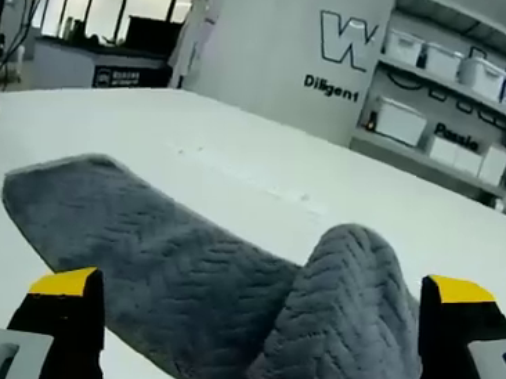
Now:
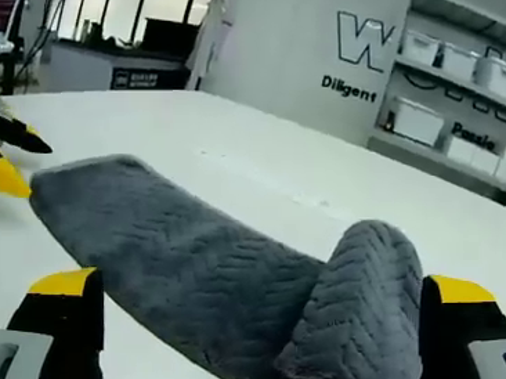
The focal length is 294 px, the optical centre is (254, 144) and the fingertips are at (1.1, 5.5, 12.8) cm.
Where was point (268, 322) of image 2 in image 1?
[241, 329]
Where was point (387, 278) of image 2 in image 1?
[366, 285]
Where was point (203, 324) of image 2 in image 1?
[172, 332]
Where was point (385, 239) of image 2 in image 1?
[363, 245]
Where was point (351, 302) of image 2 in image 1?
[326, 312]
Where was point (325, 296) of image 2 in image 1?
[299, 306]
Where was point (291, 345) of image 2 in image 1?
[262, 356]
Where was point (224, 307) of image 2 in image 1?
[195, 314]
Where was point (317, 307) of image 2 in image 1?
[290, 317]
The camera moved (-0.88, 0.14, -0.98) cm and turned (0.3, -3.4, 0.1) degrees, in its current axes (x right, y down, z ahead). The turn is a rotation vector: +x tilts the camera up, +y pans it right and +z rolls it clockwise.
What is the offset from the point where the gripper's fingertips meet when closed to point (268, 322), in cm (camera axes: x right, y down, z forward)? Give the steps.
Match in image 1: (241, 329)
Lens distortion: too large to triangulate
Depth by eye ≈ 18.3 cm
Right of the camera ≈ 1.0 cm
Down from the camera ≈ 12.9 cm
From the fingertips = (right, down, depth) − fingertips = (1.0, 12.9, 18.3) − (1.1, 5.5, 12.8) = (-0.1, 7.4, 5.5) cm
Between the fingers? no
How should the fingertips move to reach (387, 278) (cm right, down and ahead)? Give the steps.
Match in image 1: (366, 285)
Lens distortion: too large to triangulate
Depth by eye ≈ 19.6 cm
Right of the camera ≈ 10.5 cm
Down from the camera ≈ 10.6 cm
From the fingertips = (right, down, depth) − fingertips = (10.5, 10.6, 19.6) − (1.1, 5.5, 12.8) = (9.4, 5.1, 6.8) cm
Between the fingers? no
